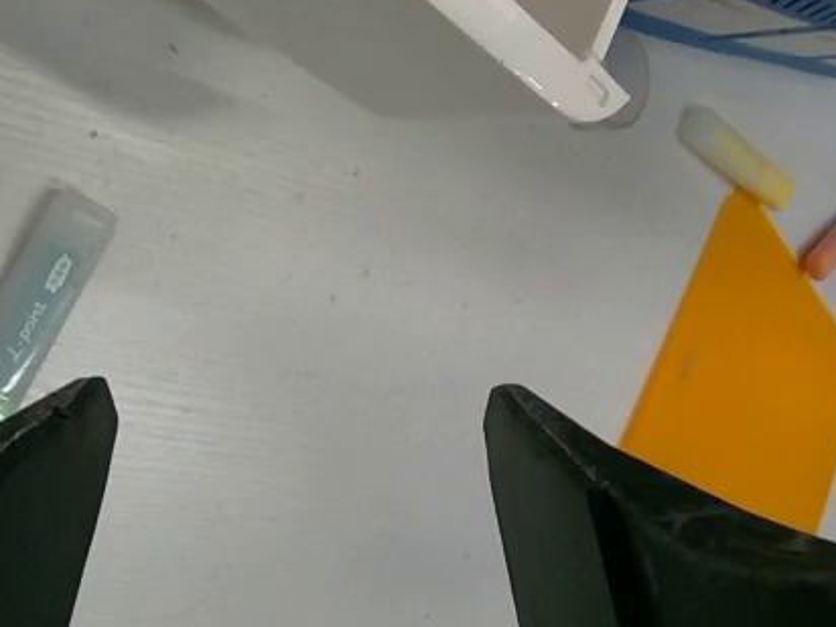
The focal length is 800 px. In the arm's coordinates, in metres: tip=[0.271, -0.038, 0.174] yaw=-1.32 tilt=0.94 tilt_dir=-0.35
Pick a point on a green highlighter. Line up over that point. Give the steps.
Green highlighter: at (23, 321)
Spot straight below the gripper: (47, 306)
Gap right in the picture ≈ -0.007 m
Gap up in the picture ≈ -0.004 m
Picture right, in the arm's axes = (cos(yaw), sin(yaw)) = (cos(-1.32), sin(-1.32)) = (0.248, -0.969)
Picture up, in the arm's axes = (-sin(yaw), cos(yaw)) = (0.969, 0.248)
Move = gap right × picture right + gap up × picture up = -0.007 × (0.248, -0.969) + (-0.004) × (0.969, 0.248) = (-0.006, 0.006) m
Target = tip + move = (0.271, -0.038) + (-0.006, 0.006) = (0.265, -0.032) m
Length of the move = √((-0.006)² + 0.006²) = 0.008 m
Already lined up (within 0.02 m)? 0.008 < 0.02, so yes
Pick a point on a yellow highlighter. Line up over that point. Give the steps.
Yellow highlighter: at (721, 149)
Spot straight below the gripper: (47, 306)
Gap right in the picture ≈ 0.404 m
Gap up in the picture ≈ 0.062 m
Picture right, in the arm's axes = (cos(yaw), sin(yaw)) = (cos(-1.32), sin(-1.32)) = (0.248, -0.969)
Picture up, in the arm's axes = (-sin(yaw), cos(yaw)) = (0.969, 0.248)
Move = gap right × picture right + gap up × picture up = 0.404 × (0.248, -0.969) + 0.062 × (0.969, 0.248) = (0.160, -0.376) m
Target = tip + move = (0.271, -0.038) + (0.160, -0.376) = (0.431, -0.414) m
Length of the move = √(0.160² + (-0.376)²) = 0.409 m
Already lined up (within 0.02 m)? 0.409 ≥ 0.02, so no
